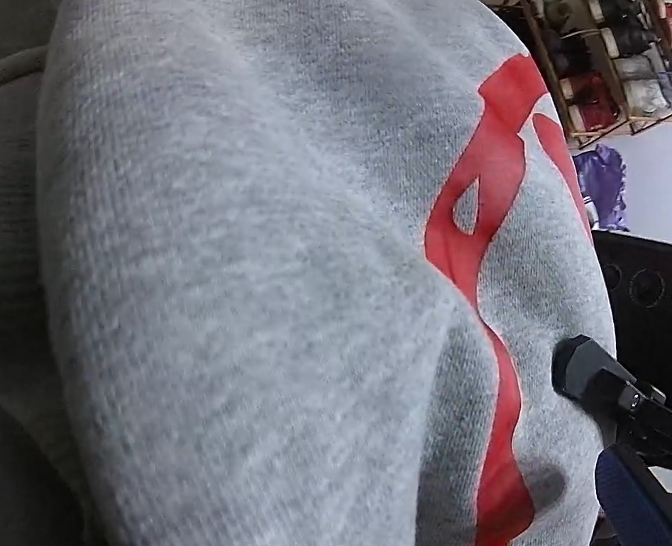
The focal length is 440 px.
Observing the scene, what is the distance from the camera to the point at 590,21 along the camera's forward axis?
0.960 meters

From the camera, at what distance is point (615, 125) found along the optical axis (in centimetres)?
101.2

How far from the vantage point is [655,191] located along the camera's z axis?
1.029 metres

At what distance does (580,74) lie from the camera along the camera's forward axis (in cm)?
103.1

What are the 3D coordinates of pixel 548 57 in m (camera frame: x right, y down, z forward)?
(0.581, -0.658, 1.062)

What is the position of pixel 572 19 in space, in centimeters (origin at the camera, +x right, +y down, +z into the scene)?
(65.4, -79.7, 101.3)

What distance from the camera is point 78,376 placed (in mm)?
51

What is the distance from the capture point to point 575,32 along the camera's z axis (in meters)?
0.996

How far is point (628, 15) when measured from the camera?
852 millimetres

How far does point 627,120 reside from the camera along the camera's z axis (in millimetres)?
974

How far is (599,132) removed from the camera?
104.5 centimetres

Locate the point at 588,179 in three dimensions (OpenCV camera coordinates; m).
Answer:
(0.686, -0.280, 1.056)
